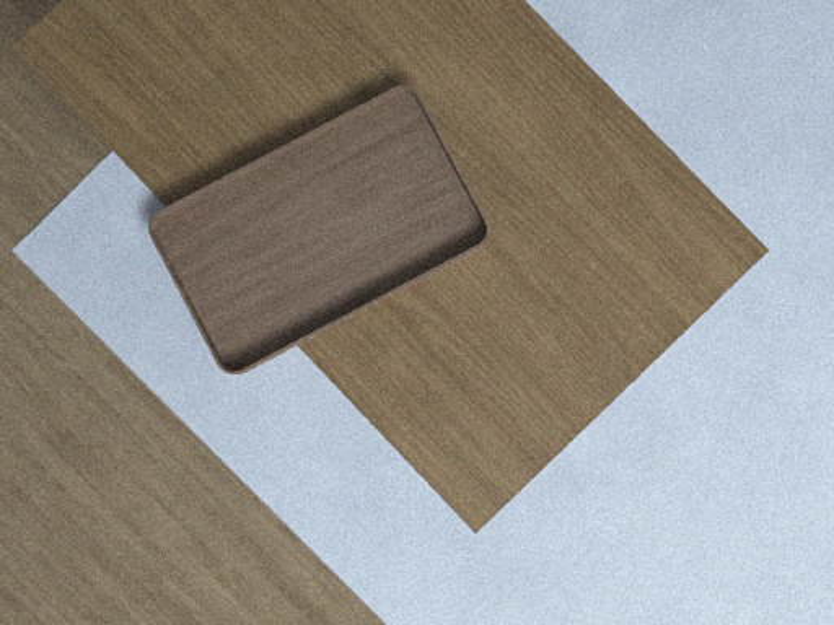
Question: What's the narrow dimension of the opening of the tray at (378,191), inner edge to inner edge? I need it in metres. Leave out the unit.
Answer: 0.134

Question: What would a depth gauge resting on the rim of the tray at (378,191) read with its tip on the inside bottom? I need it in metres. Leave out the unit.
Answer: 0.015

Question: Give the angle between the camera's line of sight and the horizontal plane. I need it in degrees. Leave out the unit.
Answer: 87

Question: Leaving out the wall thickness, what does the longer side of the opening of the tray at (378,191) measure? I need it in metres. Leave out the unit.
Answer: 0.228

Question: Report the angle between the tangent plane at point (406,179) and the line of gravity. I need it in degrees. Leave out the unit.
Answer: 90

